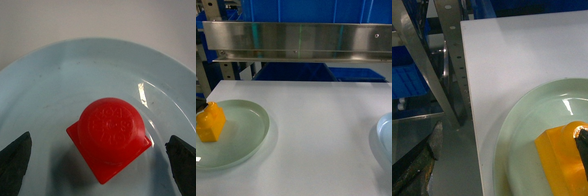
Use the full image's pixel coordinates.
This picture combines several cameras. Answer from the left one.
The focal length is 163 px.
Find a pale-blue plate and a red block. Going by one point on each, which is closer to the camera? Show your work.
Pale-blue plate: pixel (32, 90), depth ≈ 13.0 cm
Red block: pixel (110, 136), depth ≈ 7.3 cm
Compare the depths: 7.3 < 13.0
Closer: red block
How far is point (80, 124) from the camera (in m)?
0.080
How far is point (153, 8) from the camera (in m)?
0.181
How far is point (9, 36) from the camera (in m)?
0.170
